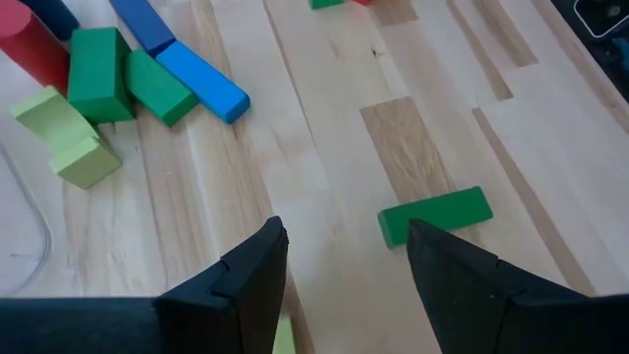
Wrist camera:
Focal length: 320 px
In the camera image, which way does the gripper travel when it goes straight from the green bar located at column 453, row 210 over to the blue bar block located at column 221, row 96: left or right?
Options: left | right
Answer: left
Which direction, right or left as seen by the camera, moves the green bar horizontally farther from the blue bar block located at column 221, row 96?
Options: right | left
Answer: right
